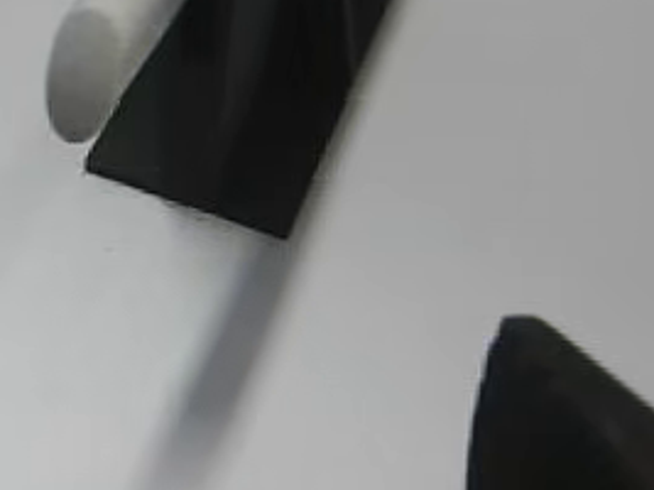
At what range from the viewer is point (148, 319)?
399mm

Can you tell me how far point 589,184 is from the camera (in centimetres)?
45.7

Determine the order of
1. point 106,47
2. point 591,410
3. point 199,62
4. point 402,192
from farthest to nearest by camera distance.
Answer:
point 402,192, point 199,62, point 106,47, point 591,410

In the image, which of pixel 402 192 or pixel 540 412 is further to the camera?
pixel 402 192

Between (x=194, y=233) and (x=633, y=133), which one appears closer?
(x=194, y=233)

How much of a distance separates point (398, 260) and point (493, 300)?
3.5 cm

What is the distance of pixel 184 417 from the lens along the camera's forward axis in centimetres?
38.2

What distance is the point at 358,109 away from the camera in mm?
463

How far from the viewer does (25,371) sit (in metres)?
0.381

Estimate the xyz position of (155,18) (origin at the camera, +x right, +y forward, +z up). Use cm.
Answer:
(-4.1, 28.3, 5.4)

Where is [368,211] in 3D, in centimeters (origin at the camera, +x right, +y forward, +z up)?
(1.5, 43.6, 1.2)

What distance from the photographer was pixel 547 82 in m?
0.484

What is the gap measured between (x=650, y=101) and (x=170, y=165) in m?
0.196

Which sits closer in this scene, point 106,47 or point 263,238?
point 106,47

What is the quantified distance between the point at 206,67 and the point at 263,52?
48mm

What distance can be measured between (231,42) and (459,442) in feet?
0.475

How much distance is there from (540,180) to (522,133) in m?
0.022

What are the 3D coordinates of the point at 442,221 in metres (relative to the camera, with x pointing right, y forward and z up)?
(0.041, 0.439, 0.009)

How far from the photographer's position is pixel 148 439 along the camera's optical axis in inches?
14.78

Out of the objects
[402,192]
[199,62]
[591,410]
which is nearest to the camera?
[591,410]

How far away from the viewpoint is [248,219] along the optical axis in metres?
0.424

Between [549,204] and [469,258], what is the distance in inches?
1.61

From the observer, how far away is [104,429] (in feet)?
1.229
